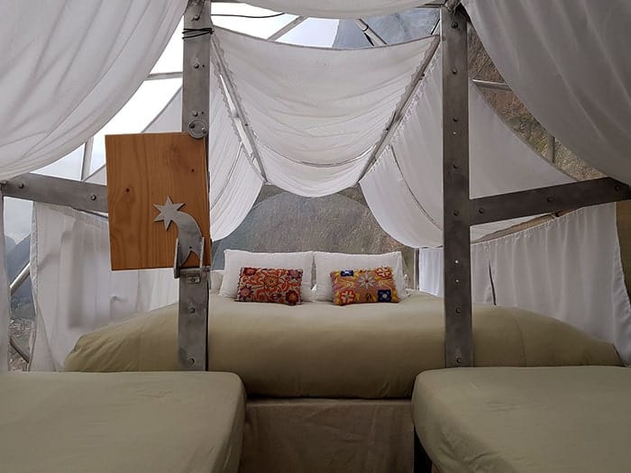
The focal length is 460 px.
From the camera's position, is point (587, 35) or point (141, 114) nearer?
point (587, 35)

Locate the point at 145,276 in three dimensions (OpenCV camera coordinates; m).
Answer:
(-0.95, 0.22, 2.54)

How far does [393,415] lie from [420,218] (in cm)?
205

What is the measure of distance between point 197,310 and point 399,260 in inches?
87.3

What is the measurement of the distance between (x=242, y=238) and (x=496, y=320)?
445 centimetres

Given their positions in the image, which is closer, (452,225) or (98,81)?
(98,81)

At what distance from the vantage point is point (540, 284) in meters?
2.19

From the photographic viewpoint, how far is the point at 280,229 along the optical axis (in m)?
5.96

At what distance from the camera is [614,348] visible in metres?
1.74

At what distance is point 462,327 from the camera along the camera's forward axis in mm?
1653

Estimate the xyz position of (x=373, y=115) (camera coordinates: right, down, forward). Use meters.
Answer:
(0.34, -0.70, 2.65)

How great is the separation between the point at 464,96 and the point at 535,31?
329mm

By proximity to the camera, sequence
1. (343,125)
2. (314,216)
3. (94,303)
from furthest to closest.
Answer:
(314,216), (343,125), (94,303)

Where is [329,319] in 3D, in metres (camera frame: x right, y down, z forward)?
(0.06, 0.34, 1.88)

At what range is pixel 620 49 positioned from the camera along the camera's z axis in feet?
3.89

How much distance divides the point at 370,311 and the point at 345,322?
448mm

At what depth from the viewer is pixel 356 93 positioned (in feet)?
7.41

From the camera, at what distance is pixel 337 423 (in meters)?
1.64

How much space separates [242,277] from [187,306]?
57.9 inches

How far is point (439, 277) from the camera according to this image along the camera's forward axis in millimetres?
3865

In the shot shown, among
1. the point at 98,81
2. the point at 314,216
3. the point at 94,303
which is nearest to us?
the point at 98,81

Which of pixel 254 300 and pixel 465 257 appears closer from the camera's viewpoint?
pixel 465 257

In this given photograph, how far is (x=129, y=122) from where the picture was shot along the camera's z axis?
3.03 m
